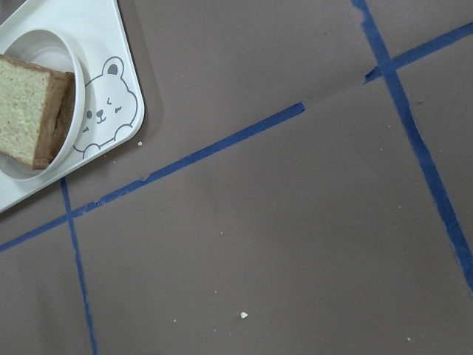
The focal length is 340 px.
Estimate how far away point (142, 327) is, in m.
0.37
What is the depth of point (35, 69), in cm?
41.0
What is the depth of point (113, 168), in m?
0.41
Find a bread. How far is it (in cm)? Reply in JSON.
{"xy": [33, 90], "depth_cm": 41.1}
